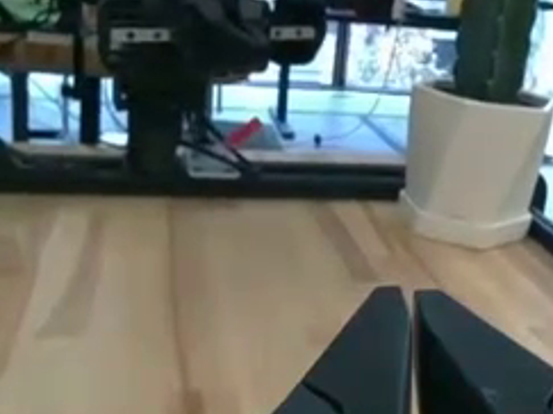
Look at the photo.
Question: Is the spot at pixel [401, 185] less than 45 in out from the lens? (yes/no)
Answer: yes

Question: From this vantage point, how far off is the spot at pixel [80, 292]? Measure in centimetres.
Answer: I'd estimate 55.3 cm.

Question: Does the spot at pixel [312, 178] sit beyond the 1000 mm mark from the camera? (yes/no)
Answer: no

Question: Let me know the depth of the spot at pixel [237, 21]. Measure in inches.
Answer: 22.9 in, roughly.

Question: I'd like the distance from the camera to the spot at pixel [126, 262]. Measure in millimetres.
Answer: Looks like 605 mm.

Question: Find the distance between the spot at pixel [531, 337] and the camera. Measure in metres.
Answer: Estimated at 0.526 m.

